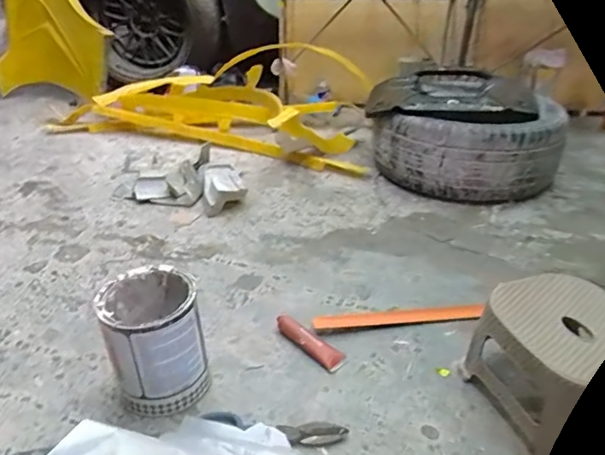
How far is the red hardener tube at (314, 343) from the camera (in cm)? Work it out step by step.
Edge pixels: (276, 320), (341, 365)
True size ≈ 16.0 cm
Apparent size = √((341 - 276)² + (365 - 320)²) = 79 px
Focal length ≈ 510 px
Depth = focal length · true size / apparent size = 510 · 16.0 / 79 = 103.3 cm
